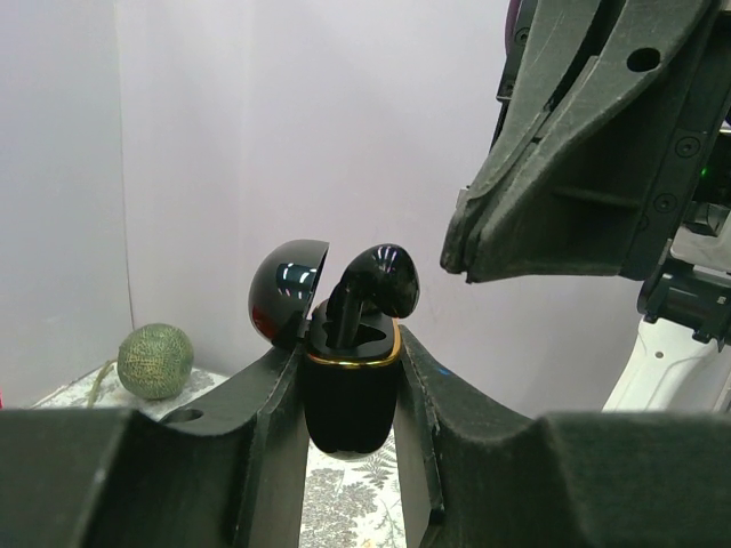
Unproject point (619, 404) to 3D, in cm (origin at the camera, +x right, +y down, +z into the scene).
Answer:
(26.3, 12.7, 44.3)

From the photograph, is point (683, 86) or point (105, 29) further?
point (105, 29)

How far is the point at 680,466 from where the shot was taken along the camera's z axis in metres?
0.03

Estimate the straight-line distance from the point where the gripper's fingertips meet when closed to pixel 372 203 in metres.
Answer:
0.57

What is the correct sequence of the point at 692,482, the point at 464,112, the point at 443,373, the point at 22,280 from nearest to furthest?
the point at 692,482 → the point at 443,373 → the point at 464,112 → the point at 22,280

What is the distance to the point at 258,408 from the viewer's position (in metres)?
0.08

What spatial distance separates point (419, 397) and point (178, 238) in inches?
32.09

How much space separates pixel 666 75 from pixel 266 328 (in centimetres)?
13.8

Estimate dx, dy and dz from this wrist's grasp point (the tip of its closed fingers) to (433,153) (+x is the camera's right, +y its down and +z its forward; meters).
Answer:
(0.114, -0.200, 0.505)

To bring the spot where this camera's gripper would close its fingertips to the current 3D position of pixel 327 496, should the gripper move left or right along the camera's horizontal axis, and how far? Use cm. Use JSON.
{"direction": "left", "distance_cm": 3.7}

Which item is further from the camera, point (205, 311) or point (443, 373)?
point (205, 311)

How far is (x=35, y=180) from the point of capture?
66.6 centimetres

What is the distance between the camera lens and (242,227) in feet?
2.55

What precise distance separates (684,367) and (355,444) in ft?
1.46

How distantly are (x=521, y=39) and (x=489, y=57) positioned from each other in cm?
49.4

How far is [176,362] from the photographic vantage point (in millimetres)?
710

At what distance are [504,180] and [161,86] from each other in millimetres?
780

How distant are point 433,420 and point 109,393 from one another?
81.4 cm

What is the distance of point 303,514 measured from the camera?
1.834 ft

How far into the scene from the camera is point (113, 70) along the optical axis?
2.459 ft

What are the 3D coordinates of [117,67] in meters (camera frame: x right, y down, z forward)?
(-0.408, -0.358, 0.754)

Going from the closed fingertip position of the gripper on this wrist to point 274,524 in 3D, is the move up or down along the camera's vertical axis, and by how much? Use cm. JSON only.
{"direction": "down", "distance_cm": 2.4}

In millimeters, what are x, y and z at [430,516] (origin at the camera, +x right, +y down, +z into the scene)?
(11, 35, 66)

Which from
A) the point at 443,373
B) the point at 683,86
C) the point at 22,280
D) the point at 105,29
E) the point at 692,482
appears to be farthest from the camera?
the point at 105,29

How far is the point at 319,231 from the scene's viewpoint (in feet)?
2.43

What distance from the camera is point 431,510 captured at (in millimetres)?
64

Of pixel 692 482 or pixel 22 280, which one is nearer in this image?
pixel 692 482
